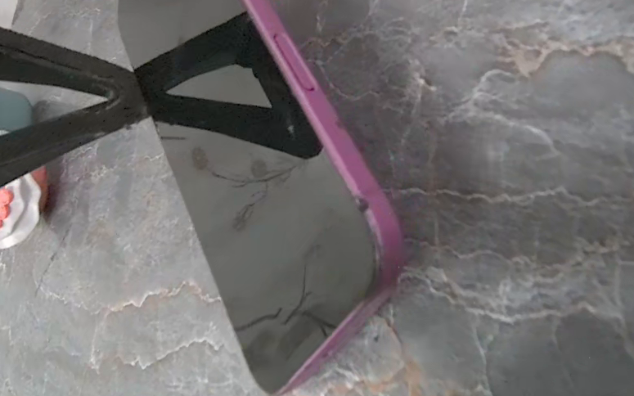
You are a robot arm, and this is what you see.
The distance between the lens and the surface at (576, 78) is one hundred eight millimetres.
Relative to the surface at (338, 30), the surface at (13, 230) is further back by one hundred forty-six millimetres.
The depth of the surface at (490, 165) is one hundred twenty millimetres.
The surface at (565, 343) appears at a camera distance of one hundred six millimetres.
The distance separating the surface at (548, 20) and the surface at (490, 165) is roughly thirty-one millimetres.
